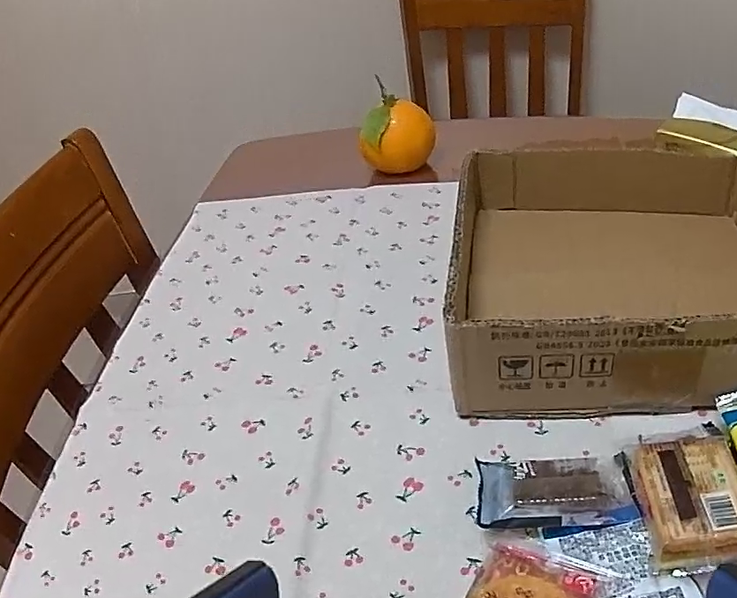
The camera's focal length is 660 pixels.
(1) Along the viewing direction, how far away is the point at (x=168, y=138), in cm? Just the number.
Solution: 157.3
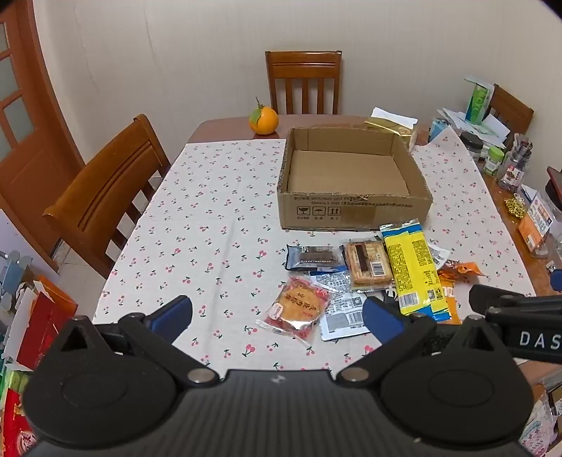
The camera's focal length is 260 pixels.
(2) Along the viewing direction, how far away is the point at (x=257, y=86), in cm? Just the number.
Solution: 127.6
